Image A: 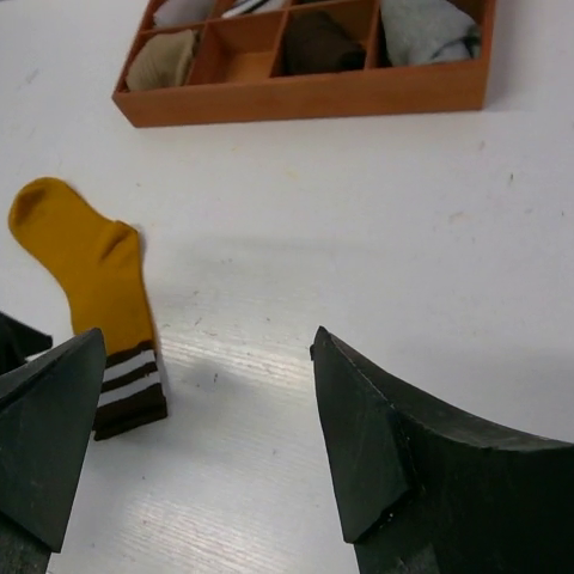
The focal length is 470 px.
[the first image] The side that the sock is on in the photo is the left.
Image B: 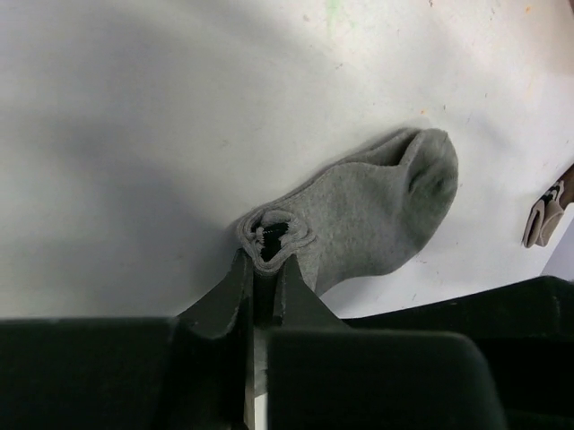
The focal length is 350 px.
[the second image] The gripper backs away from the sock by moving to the left.
